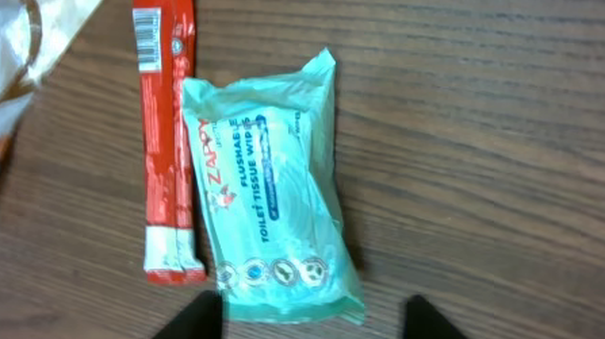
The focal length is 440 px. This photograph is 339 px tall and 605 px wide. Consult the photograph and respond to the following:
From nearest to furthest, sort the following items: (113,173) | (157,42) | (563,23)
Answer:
(563,23), (157,42), (113,173)

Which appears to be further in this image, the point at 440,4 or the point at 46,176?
the point at 46,176

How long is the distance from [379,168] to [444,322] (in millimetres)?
147

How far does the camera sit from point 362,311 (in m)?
0.214

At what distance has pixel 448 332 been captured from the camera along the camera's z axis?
7.2 cm

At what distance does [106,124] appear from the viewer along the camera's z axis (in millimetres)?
248

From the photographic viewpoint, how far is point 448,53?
0.206 meters

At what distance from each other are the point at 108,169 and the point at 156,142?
1.59 inches

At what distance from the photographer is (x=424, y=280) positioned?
22.3 centimetres

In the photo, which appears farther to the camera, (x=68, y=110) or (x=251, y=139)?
(x=68, y=110)

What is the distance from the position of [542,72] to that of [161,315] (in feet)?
0.784

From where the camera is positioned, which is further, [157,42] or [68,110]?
[68,110]

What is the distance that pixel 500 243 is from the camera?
21.3 cm

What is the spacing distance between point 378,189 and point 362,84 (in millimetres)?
54

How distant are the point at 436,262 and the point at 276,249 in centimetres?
8.1

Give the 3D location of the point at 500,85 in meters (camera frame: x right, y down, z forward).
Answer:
(0.094, -0.040, 0.204)

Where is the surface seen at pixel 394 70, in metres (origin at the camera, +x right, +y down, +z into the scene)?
(0.045, -0.049, 0.213)

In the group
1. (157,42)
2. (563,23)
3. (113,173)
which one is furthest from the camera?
(113,173)

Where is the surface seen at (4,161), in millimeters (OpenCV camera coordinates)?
(-177, -5, 265)

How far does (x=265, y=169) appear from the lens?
20.4 cm

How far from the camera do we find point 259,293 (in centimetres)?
22.0

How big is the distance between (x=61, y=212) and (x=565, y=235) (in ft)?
0.895

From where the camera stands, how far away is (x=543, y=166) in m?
0.204
